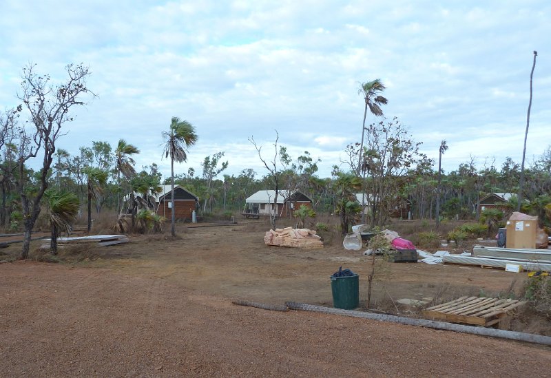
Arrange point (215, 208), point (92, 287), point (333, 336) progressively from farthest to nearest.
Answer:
1. point (215, 208)
2. point (92, 287)
3. point (333, 336)

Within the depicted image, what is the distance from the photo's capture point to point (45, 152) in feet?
47.8

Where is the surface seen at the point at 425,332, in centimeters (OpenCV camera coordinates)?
(218, 208, 648)

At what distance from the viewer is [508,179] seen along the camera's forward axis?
50.9 m

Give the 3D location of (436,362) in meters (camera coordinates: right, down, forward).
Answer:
(1.89, 2.04, 5.25)

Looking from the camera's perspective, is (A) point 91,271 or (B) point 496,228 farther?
(B) point 496,228

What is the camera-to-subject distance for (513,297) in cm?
780

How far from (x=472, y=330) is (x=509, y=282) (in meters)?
5.74

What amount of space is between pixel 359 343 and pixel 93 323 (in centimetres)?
408

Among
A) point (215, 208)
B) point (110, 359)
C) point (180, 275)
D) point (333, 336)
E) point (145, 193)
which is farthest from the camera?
point (215, 208)

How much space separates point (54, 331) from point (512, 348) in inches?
249

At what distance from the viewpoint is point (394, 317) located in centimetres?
703

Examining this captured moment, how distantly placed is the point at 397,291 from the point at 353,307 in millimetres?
2226

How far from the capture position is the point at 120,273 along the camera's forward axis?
12.4m

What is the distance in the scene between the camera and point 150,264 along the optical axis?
14.8m

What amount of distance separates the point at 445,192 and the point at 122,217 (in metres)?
39.8

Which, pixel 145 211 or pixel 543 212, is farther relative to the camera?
pixel 145 211

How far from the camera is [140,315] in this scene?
24.7ft

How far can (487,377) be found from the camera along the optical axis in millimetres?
4789

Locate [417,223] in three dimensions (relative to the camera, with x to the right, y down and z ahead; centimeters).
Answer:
(877, 213, 2770)

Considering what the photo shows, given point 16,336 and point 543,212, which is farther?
point 543,212

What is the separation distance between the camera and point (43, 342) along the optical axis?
19.6ft

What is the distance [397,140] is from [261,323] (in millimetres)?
16269
